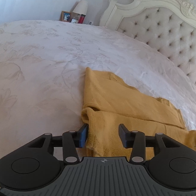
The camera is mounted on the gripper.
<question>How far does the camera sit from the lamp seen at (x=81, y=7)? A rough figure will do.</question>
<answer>43in.</answer>
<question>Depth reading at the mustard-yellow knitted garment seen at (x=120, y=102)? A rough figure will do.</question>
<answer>10in.</answer>
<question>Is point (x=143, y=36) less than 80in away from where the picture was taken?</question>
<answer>Yes.</answer>
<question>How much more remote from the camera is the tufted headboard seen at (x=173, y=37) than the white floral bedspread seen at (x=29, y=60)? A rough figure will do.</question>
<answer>26in.</answer>
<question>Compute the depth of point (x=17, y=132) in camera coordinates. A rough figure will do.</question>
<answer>5in.</answer>
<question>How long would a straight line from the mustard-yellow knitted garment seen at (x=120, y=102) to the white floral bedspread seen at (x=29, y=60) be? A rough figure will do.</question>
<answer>10in.</answer>
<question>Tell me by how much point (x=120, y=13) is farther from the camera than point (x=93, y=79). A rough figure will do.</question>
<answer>31in.</answer>
